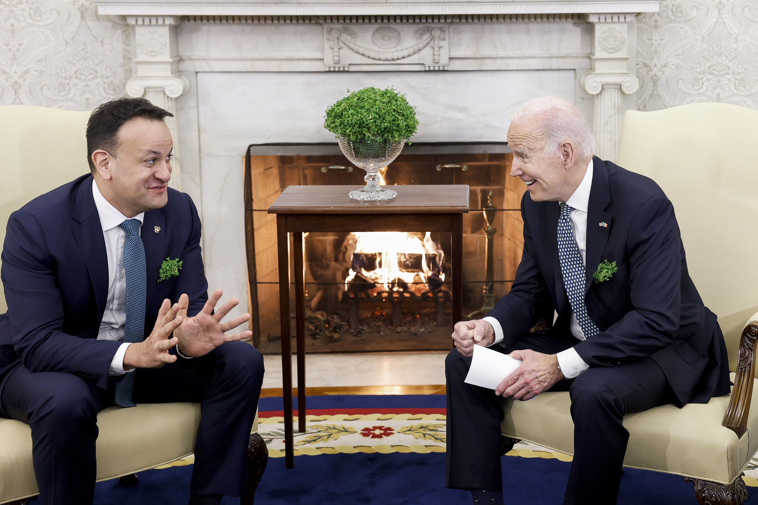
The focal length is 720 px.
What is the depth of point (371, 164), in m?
2.395
